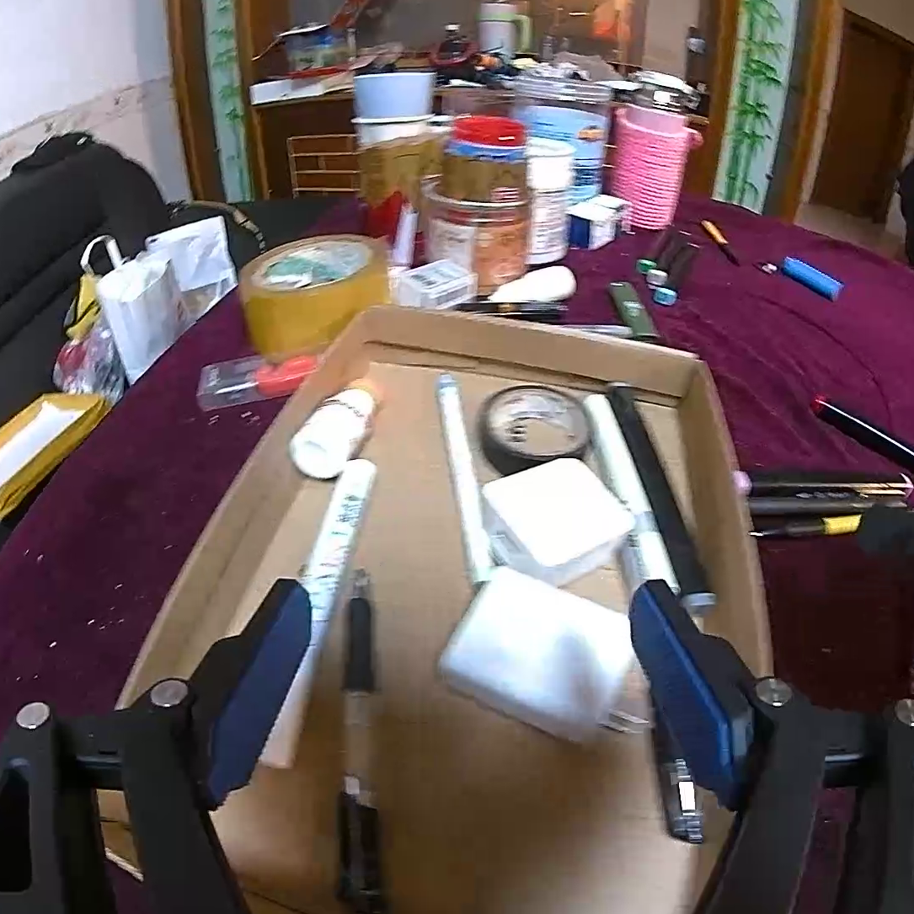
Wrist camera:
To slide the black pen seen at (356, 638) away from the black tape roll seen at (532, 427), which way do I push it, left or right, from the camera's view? Left.
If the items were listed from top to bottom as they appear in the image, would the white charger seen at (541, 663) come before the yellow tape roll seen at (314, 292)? No.
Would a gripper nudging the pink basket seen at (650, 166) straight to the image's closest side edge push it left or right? Right.
